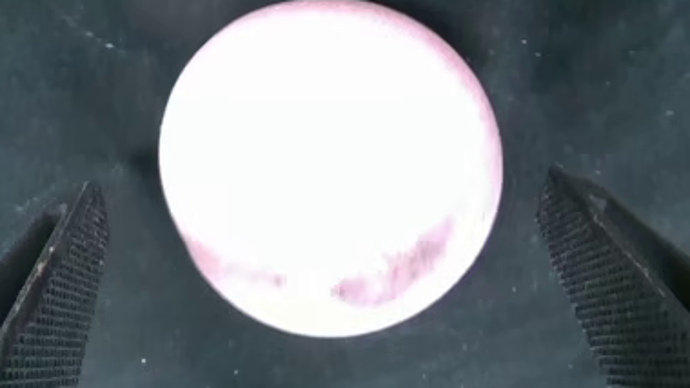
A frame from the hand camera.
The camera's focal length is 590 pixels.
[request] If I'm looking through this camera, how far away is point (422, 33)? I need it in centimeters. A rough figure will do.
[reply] 10 cm
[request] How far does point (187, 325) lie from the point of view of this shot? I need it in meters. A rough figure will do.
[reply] 0.17 m
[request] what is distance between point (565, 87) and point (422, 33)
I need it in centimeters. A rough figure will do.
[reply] 5 cm
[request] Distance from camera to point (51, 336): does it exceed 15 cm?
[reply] no
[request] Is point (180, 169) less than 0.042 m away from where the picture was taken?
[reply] no
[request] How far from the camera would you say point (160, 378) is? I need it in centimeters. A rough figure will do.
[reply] 19 cm
